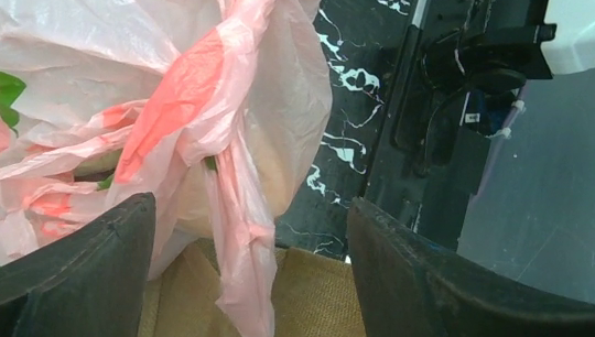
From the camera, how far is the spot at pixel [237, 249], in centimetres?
13.4 cm
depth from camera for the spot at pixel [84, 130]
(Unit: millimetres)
174 mm
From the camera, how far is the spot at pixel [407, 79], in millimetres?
498 mm
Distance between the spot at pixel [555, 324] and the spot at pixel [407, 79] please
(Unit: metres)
0.470 m
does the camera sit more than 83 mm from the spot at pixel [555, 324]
no
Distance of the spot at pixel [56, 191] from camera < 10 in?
yes
